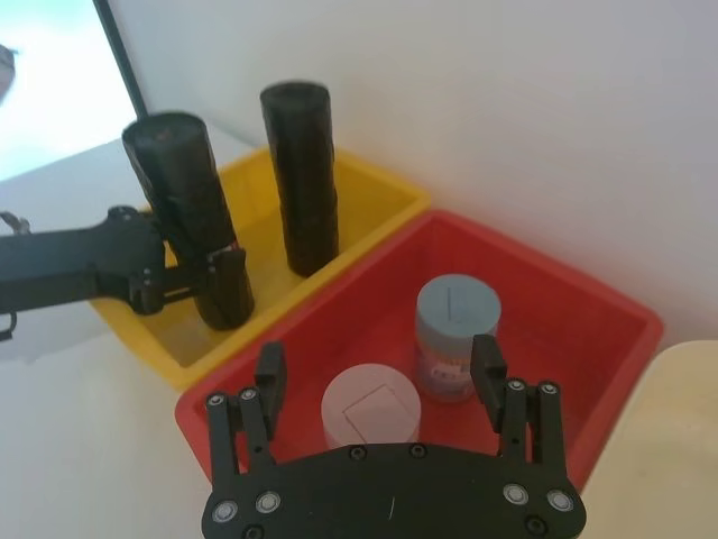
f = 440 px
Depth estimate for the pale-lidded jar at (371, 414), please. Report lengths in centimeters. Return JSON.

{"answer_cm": 20.9}

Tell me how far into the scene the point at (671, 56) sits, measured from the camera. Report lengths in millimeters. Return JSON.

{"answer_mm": 222}

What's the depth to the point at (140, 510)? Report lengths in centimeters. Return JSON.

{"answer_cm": 26.6}

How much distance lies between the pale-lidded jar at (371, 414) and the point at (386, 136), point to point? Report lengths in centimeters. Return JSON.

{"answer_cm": 27.0}

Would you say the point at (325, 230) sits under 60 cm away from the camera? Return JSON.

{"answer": true}

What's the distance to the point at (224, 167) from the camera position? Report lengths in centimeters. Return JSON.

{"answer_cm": 39.9}

